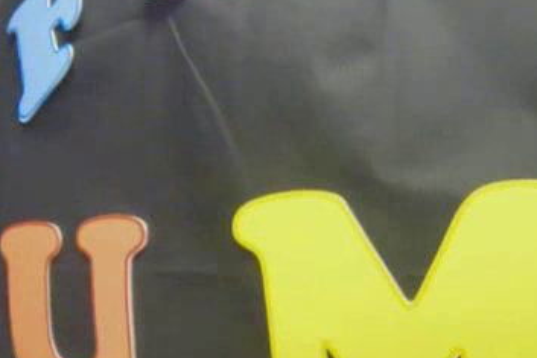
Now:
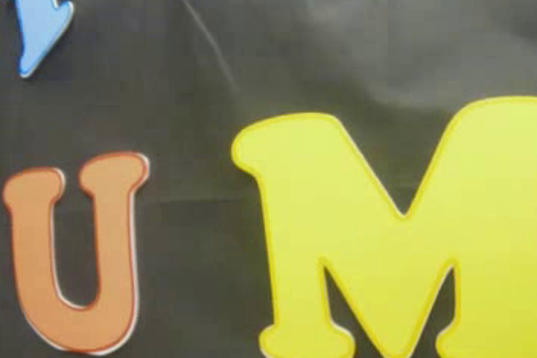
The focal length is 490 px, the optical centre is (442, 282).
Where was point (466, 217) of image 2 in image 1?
[474, 306]
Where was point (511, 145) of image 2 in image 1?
[522, 233]
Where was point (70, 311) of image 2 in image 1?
out of view
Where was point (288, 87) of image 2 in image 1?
[291, 159]
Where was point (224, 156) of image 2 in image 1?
[224, 229]
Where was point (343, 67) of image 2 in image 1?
[348, 141]
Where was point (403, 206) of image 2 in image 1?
[410, 293]
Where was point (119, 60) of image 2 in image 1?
[118, 114]
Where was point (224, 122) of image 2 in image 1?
[225, 192]
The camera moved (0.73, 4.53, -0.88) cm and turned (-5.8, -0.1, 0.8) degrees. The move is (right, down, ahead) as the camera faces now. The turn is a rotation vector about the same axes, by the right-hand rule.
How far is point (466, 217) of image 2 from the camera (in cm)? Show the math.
Same point in image 1: (474, 306)
Lens distortion: too large to triangulate
Depth by eye: about 45.3 cm
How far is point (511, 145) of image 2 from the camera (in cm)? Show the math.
Same point in image 1: (522, 233)
Lens distortion: too large to triangulate
Depth by eye: about 43.5 cm
